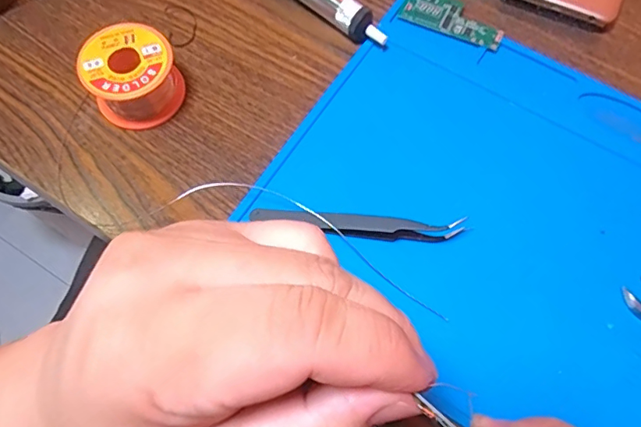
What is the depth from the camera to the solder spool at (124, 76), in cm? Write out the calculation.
Opposite edges: (77, 75), (183, 75)
Real size across the line of sight ≈ 6.4 cm
Apparent size = 183 - 77 = 106 px
Focal length ≈ 490 px
Depth = focal length × real size / apparent size = 490 × 6.4 / 106 = 29.6 cm
